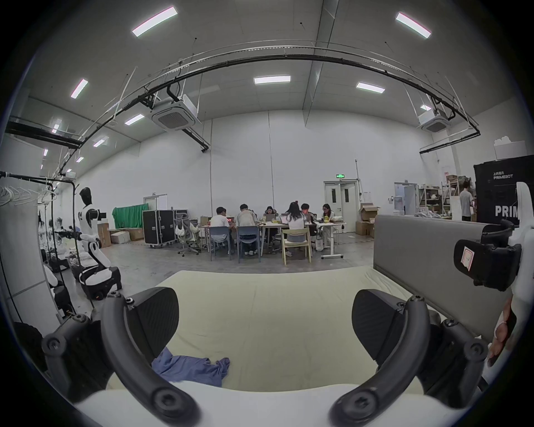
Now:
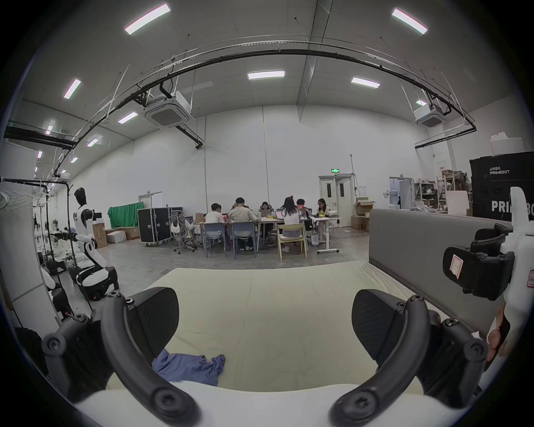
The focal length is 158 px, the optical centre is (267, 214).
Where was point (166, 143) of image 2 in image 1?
[172, 145]
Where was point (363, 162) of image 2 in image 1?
[367, 168]
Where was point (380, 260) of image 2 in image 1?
[384, 266]
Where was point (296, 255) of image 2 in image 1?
[301, 260]
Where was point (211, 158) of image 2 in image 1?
[217, 161]
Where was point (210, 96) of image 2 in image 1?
[217, 100]
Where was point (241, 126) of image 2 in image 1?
[247, 131]
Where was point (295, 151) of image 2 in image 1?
[300, 156]
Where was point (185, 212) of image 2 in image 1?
[189, 215]
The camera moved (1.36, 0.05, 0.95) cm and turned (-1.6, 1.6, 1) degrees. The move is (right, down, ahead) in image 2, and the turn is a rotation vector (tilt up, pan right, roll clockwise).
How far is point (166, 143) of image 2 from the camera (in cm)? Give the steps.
Match in image 1: (172, 145)
Lens distortion: too large to triangulate
Depth ≈ 613.8 cm
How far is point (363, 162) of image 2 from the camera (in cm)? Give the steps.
Match in image 1: (367, 168)
Lens distortion: too large to triangulate
Depth ≈ 600.3 cm
